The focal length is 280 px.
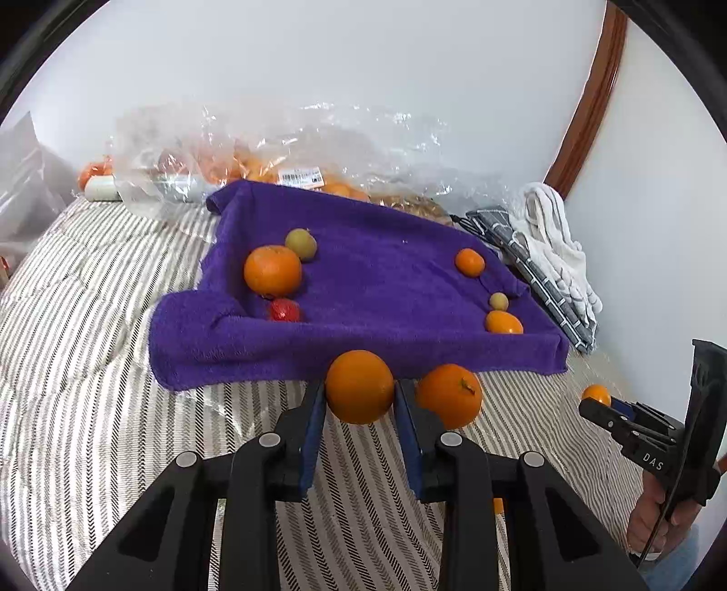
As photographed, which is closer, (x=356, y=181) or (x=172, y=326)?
(x=172, y=326)

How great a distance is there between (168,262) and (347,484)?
20.4 cm

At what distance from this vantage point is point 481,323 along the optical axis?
26.7 centimetres

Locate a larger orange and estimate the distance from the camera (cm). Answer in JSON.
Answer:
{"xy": [449, 395], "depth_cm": 14.5}

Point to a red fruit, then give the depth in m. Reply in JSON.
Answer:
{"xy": [283, 310], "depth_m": 0.160}

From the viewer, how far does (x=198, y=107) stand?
24.2 cm

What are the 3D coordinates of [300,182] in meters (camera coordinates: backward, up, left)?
(-0.326, 0.169, 0.076)

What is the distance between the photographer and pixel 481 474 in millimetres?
60

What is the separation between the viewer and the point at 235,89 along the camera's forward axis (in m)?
0.277

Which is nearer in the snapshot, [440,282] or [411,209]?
[440,282]

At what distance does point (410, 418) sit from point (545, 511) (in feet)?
0.183

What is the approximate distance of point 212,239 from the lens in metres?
0.224

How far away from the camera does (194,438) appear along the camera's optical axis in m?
0.108

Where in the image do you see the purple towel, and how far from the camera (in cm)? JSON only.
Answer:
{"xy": [386, 291], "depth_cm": 24.7}

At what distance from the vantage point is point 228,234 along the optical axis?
176 mm

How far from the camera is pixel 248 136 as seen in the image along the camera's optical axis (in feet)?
1.026

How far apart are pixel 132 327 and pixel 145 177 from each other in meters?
0.196

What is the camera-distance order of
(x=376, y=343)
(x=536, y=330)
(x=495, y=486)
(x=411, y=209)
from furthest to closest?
(x=411, y=209) > (x=536, y=330) > (x=376, y=343) > (x=495, y=486)

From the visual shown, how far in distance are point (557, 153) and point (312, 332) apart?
0.802m

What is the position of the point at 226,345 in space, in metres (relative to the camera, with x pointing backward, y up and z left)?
(-0.119, -0.014, 0.062)

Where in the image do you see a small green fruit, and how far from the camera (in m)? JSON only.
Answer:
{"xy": [498, 301], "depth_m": 0.286}
